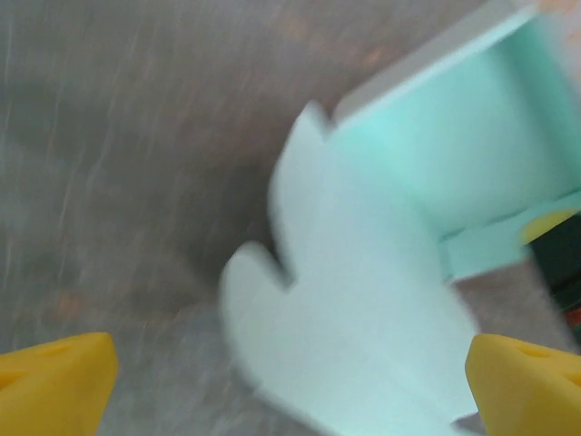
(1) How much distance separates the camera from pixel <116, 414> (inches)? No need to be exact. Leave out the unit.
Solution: 6
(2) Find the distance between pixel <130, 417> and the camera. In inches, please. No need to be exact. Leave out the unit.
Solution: 6
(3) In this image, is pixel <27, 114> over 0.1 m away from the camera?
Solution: Yes
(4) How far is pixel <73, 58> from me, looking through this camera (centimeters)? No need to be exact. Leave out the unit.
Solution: 16
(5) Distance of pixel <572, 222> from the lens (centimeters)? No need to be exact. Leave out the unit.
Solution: 20
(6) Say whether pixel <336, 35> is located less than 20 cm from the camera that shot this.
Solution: No
